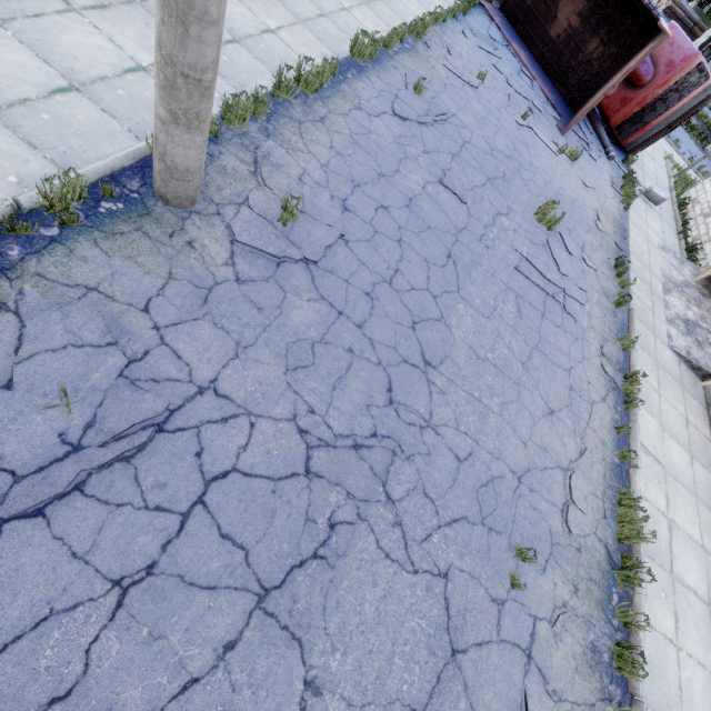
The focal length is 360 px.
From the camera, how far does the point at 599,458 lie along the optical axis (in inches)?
237

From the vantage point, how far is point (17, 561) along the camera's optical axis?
251cm

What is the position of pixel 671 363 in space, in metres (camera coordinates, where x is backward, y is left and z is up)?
(-9.13, -8.12, -0.21)

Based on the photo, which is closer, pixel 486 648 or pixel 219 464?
pixel 219 464

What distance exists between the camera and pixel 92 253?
354cm

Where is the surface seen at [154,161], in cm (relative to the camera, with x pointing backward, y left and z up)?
(-377, 213, 205)

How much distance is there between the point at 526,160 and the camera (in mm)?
9773

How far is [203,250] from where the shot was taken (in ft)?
13.5

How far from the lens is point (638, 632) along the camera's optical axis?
192 inches

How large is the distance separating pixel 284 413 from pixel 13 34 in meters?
5.30

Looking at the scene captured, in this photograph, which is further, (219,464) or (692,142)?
(692,142)

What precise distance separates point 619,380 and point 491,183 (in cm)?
514

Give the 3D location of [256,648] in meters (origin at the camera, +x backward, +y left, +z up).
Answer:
(-2.96, 0.83, -2.43)

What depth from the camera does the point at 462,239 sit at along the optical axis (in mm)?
6781

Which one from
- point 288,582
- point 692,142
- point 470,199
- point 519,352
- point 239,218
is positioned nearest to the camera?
point 288,582

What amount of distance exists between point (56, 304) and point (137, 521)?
207 centimetres

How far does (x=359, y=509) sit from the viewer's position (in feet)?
12.5

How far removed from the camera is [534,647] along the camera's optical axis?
4.18 meters

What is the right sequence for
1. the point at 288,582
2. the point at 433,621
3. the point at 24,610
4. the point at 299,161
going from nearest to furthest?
the point at 24,610 < the point at 288,582 < the point at 433,621 < the point at 299,161

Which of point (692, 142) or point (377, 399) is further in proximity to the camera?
point (692, 142)

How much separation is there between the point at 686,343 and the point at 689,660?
781 centimetres

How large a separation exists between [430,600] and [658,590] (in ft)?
14.6

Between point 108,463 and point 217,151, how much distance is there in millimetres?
4082
